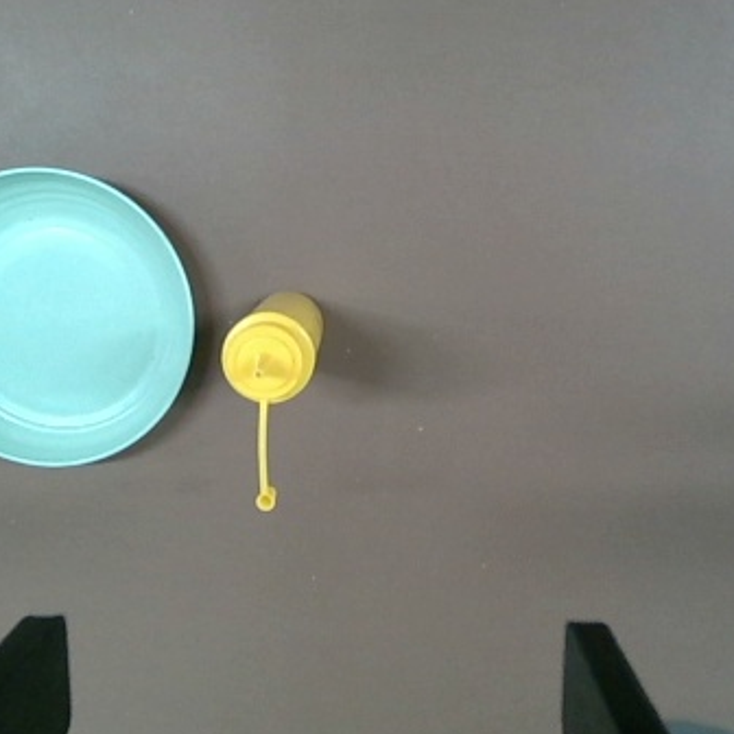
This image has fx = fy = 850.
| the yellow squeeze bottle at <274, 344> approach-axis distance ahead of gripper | 26.4 cm |
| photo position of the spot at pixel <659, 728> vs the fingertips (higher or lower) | lower |
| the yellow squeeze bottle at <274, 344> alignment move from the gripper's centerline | left: 3.9 cm, then up: 2.3 cm |
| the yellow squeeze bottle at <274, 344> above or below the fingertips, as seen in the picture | above |
